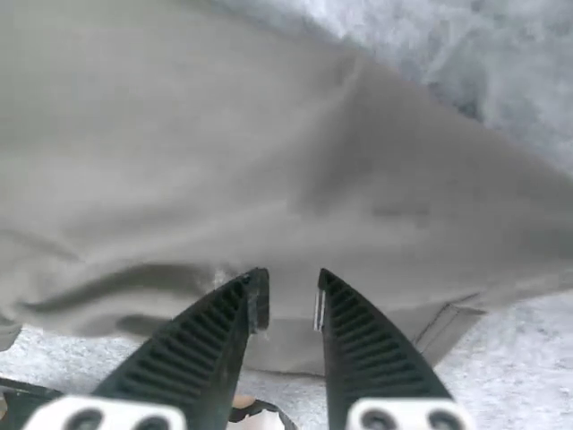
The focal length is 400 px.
The spot at pixel <302, 244> is farther from the camera than the spot at pixel <313, 112> by 0.025 metres.
The distance from the camera to the olive shirt at pixel <269, 161> comes out to 0.153 metres.
Between the spot at pixel <414, 187> and the spot at pixel <44, 323>, the one that lies farther from the camera is the spot at pixel <44, 323>.
The camera is separated from the spot at pixel <294, 208> by 0.159 metres.
In camera coordinates, the spot at pixel <287, 99> has a depth of 0.140 metres.
